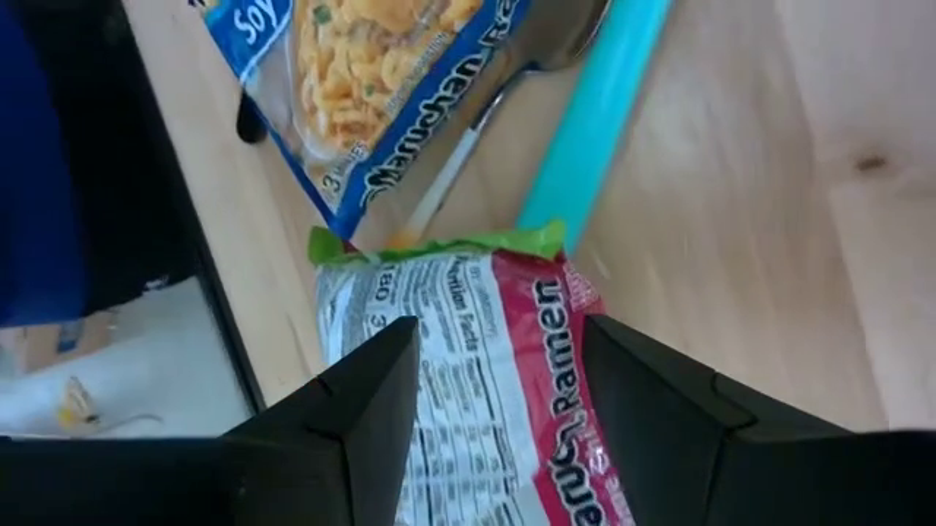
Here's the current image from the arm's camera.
Which of the silver spoon near x=547, y=44 or the ramen packet near x=356, y=67 does not have the other one to its left, from the camera's view?
the ramen packet
Which edge of the image, left or right, should be trimmed inward to remove the ramen packet near x=356, y=67 while keeping the silver spoon near x=547, y=44?
left
